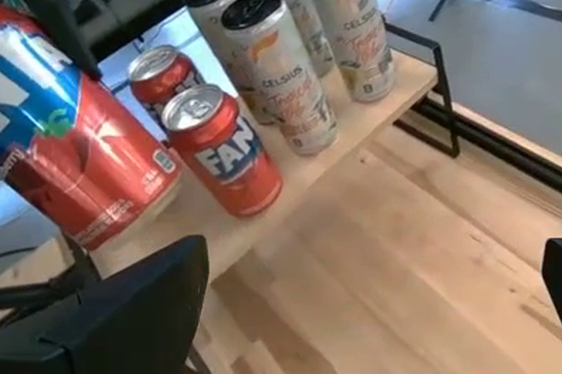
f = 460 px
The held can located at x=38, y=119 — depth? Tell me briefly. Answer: Somewhere near 20.5 cm.
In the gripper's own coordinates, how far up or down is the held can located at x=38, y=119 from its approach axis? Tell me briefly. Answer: Should be 0.8 cm up.
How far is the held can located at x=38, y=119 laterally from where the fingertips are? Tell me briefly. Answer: 14.8 cm left.
